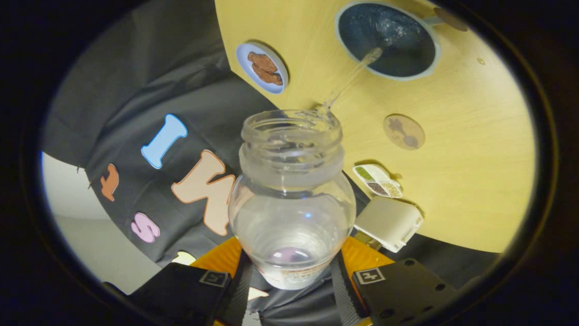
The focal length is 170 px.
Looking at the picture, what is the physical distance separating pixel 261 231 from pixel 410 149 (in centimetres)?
33.9

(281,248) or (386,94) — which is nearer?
(281,248)

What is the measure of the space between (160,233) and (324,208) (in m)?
1.036

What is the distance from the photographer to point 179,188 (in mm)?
668

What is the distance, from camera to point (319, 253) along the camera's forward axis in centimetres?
7.4

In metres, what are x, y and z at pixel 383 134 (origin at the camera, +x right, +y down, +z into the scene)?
(0.201, -0.072, 0.319)

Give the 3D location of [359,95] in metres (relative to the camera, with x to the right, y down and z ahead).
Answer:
(0.131, -0.147, 0.275)

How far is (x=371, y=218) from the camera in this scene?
1.476 feet

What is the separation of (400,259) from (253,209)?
950 mm

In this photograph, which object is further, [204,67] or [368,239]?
[204,67]

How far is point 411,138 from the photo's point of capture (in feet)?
0.820

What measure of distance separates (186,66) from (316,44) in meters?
0.811

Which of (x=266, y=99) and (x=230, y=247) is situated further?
(x=266, y=99)

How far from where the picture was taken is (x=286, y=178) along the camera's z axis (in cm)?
6.6

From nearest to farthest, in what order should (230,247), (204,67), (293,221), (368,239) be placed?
1. (293,221)
2. (230,247)
3. (368,239)
4. (204,67)

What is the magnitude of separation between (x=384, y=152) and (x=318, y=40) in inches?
12.79

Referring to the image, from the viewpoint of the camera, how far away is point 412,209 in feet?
1.180

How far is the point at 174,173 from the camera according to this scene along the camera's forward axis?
0.668 meters

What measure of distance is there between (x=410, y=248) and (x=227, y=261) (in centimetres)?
95.1

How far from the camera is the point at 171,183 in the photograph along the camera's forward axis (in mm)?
666

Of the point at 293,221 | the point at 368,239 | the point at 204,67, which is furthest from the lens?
the point at 204,67

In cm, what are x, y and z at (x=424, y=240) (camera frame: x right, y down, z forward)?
(70.6, 46.2, 56.9)

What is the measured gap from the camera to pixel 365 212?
49.3 centimetres
